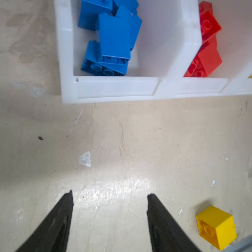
Query: What is the remaining forward travel for the fingers to reach the loose yellow lego seen at x=216, y=227 (cm)?
Result: About 5.0 centimeters.
Query: In the wrist camera, up or down from the end effector centerline, how far is the loose yellow lego seen at x=216, y=227 (cm)?
Result: Down 12.0 centimeters.
Query: If you want to line up with the loose yellow lego seen at x=216, y=227, is it a left or a right move?
Result: Right.
